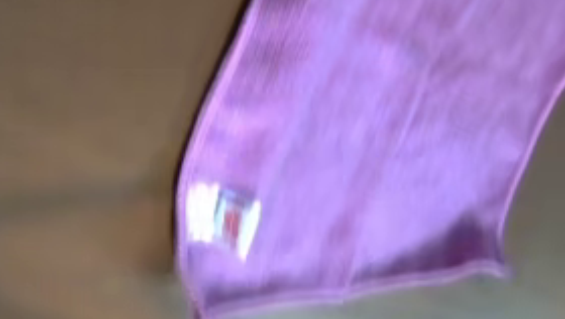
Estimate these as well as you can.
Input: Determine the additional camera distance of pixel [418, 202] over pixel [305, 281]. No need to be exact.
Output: about 7 cm
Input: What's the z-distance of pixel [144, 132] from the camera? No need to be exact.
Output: about 23 cm
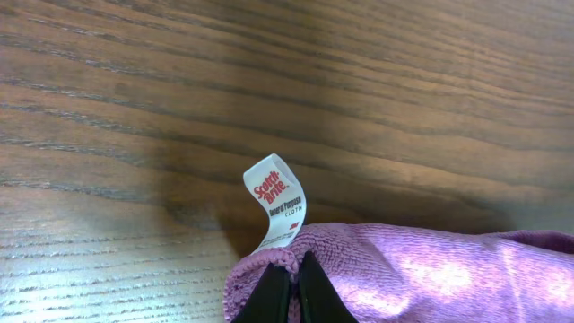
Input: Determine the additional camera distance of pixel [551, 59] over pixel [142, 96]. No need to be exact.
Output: about 10 cm
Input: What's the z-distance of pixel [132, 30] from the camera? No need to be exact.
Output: about 11 cm
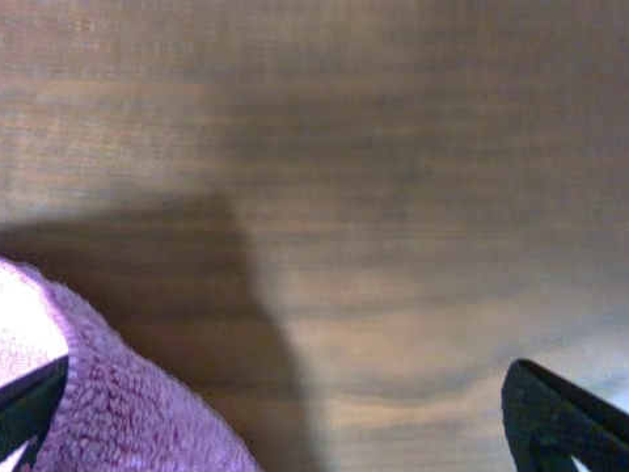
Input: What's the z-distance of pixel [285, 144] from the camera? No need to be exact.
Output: about 15 cm
